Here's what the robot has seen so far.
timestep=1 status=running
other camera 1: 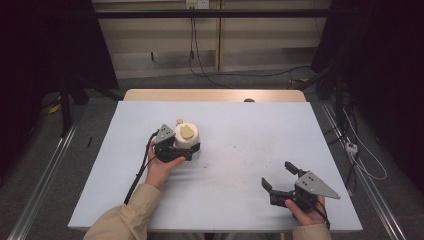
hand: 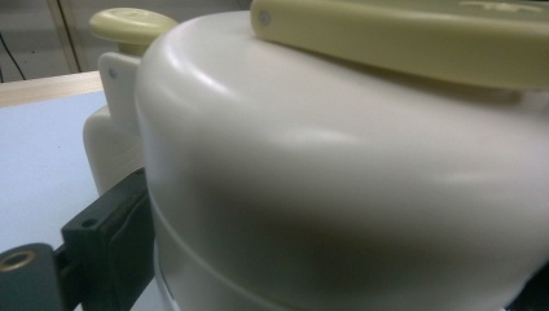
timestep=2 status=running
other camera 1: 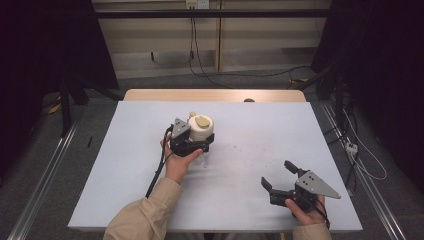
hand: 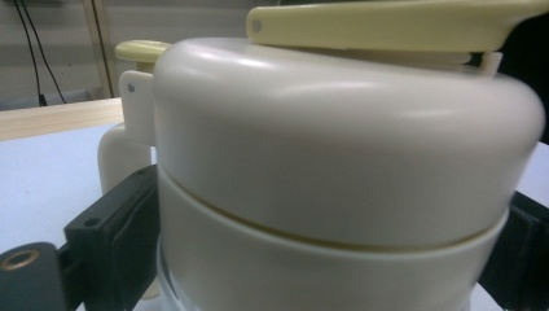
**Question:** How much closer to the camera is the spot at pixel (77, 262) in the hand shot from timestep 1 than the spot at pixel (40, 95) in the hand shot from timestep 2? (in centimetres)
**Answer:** 102.5 cm

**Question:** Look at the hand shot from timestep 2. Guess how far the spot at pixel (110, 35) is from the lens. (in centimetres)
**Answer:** 116.2 cm

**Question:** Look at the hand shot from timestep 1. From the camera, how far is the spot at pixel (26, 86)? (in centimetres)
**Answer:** 28.9 cm

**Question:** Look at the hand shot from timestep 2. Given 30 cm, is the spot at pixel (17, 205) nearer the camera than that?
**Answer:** yep

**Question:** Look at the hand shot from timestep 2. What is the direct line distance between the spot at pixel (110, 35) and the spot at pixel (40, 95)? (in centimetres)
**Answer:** 35.9 cm

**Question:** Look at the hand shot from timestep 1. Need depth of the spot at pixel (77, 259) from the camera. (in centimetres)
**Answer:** 6.1 cm

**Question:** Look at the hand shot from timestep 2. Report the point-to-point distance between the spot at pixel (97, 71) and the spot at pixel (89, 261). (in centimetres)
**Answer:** 140.9 cm

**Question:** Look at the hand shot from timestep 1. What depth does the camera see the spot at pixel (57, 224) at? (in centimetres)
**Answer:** 14.3 cm

